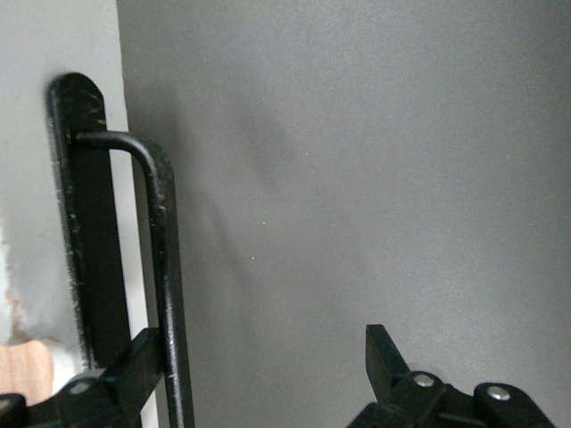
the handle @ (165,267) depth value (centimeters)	13.1
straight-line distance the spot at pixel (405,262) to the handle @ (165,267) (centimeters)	21.4
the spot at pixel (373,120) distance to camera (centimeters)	26.8
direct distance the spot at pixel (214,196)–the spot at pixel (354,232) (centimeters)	12.0
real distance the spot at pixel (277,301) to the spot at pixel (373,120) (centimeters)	17.1
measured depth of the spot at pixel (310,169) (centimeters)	27.9
